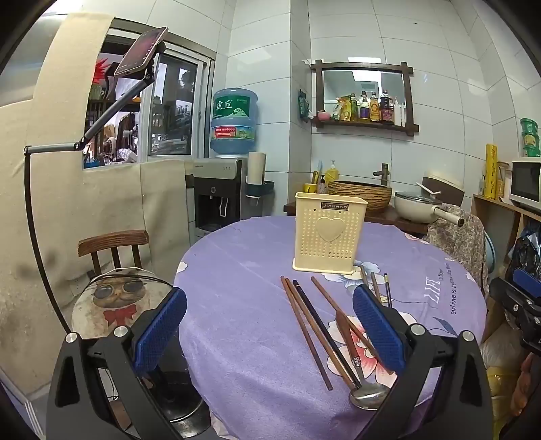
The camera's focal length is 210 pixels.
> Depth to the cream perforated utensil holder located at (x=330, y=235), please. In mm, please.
392 millimeters
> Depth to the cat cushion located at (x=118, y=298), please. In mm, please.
416 millimeters
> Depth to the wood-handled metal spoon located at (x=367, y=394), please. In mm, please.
144 millimeters
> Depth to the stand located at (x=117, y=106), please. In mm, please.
307 millimeters
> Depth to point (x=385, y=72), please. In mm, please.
996 millimeters
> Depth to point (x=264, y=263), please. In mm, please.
447 millimeters
